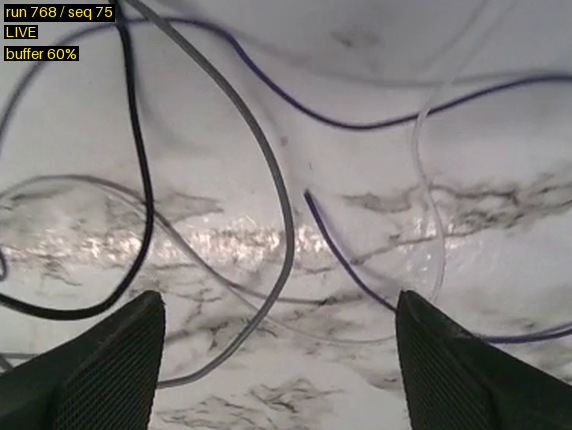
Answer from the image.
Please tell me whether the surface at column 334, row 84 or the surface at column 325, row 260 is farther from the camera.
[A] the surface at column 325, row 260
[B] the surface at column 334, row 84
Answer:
A
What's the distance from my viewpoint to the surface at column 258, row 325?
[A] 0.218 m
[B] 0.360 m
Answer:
A
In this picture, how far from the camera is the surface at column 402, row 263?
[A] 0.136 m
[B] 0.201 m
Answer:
B
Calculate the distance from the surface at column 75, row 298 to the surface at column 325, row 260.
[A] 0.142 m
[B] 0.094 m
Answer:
B
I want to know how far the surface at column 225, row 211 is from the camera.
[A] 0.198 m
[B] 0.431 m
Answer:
A
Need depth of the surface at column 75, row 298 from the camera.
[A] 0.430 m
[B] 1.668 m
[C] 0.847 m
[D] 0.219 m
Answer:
D
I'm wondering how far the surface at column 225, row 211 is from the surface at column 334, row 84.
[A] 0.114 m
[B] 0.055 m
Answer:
B
